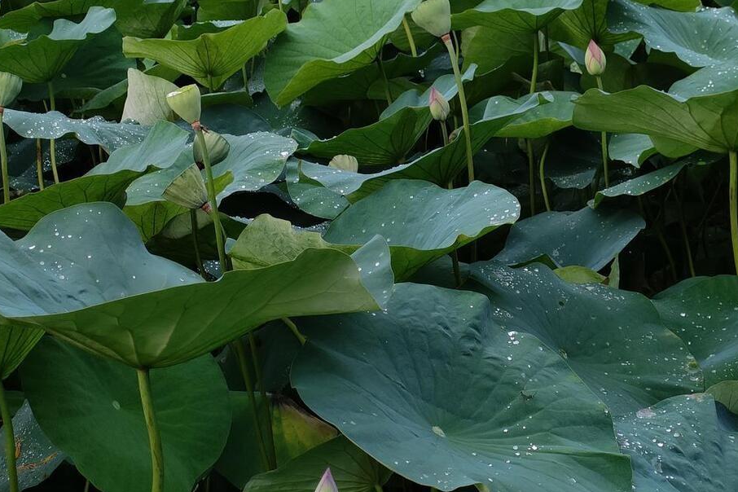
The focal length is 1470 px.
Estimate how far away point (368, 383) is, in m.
1.890
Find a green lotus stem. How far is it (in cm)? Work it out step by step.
Location: (463, 106)
Edges: (450, 33), (472, 180)
Apparent span = sqrt((472 - 450)**2 + (180 - 33)**2) = 149 px
True span ~ 24.3 cm
Depth = focal length * true span / apparent span = 1470 * 24.3 / 149 = 239.7 cm
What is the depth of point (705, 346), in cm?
228.6
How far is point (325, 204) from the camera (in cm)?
247.3
